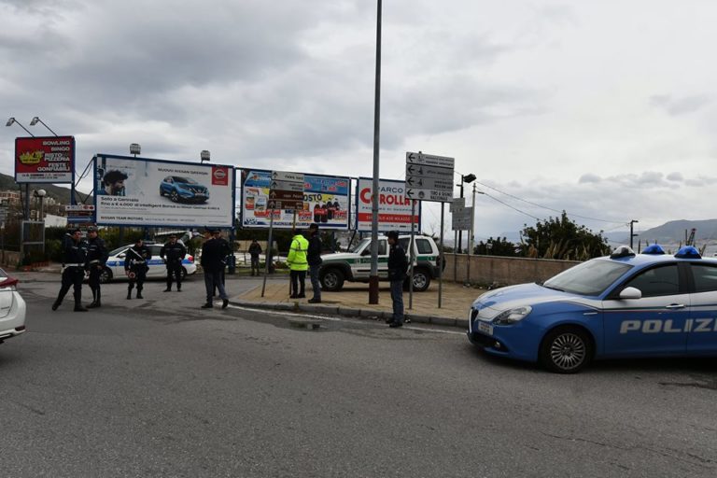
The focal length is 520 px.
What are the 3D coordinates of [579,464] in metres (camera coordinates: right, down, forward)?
(1.60, 1.63, 3.74)

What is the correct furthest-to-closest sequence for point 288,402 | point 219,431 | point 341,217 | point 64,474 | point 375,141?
point 341,217 > point 375,141 > point 288,402 > point 219,431 > point 64,474

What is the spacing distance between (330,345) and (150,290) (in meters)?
10.2

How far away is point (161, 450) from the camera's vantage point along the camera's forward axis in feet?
12.4

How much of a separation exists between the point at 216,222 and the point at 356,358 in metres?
18.5

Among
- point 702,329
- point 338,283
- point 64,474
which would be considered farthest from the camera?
point 338,283

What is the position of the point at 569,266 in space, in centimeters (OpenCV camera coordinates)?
(590, 77, 1445)

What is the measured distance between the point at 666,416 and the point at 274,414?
3.66m

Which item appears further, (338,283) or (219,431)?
(338,283)

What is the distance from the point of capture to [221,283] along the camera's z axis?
12.1 m

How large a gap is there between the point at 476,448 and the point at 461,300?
9537mm

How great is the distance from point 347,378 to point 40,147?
2557 cm

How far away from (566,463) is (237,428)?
254 centimetres

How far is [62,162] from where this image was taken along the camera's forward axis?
2512cm

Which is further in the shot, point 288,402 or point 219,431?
point 288,402

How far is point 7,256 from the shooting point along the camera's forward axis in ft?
87.1

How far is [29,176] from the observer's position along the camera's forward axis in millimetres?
25438

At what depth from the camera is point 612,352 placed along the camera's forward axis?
251 inches

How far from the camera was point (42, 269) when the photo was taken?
24266 mm

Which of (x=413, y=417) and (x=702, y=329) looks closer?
(x=413, y=417)

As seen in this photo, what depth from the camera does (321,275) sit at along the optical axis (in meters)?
15.4

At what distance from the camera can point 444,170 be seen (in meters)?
11.5

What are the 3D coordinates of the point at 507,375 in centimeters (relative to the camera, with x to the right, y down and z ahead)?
(178, 163, 616)
